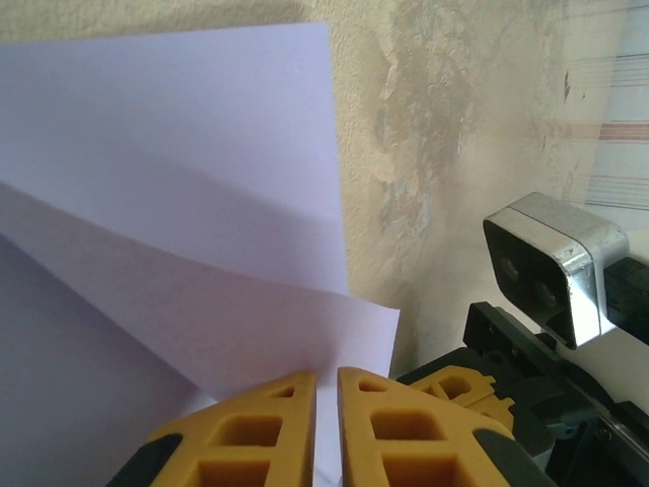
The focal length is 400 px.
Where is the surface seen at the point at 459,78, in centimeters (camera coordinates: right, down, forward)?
(6.2, -7.2, 17.3)

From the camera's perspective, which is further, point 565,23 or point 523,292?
point 565,23

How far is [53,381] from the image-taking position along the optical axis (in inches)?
2.68

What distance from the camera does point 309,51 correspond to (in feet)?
0.329

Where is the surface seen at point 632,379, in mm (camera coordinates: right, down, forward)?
(107, 48, 135)

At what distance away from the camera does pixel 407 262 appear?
0.546 feet

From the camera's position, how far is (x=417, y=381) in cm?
15.5

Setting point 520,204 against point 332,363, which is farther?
point 520,204

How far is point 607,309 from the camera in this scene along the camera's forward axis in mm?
125

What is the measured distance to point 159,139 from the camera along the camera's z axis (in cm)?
7.2

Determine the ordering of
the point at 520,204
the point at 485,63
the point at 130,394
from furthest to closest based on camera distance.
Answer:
the point at 485,63, the point at 520,204, the point at 130,394

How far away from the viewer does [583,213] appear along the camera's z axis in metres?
0.127

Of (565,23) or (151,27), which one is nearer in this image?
(151,27)

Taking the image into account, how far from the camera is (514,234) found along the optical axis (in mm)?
134

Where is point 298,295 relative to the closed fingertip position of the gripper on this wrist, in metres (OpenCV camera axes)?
(-0.006, -0.020, 0.007)

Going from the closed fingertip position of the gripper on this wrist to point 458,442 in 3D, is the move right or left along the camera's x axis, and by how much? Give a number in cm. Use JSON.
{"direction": "right", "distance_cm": 2.0}

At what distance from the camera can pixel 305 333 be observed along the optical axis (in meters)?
0.103

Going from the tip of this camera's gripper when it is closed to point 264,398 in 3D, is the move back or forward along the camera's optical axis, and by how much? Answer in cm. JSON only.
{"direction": "back", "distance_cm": 1.8}

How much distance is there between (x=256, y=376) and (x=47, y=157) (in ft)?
0.202

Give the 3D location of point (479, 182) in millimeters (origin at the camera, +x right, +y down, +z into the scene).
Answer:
(88, -32, 217)

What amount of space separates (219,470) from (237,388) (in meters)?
0.032

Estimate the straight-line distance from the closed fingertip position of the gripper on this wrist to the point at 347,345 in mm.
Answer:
23

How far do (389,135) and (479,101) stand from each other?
0.086 m

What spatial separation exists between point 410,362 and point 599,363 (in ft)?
0.249

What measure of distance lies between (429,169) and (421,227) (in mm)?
25

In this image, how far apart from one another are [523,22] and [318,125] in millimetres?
194

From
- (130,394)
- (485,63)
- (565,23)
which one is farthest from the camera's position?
(565,23)
